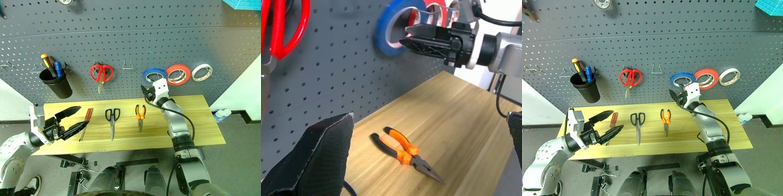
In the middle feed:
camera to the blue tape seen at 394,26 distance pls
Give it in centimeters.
about 40.7cm

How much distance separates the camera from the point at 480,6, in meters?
about 0.307m

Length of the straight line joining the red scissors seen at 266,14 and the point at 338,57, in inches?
about 6.2in

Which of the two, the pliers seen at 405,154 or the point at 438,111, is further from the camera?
the point at 438,111

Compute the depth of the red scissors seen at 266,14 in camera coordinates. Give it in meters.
about 0.198m

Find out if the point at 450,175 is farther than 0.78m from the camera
no

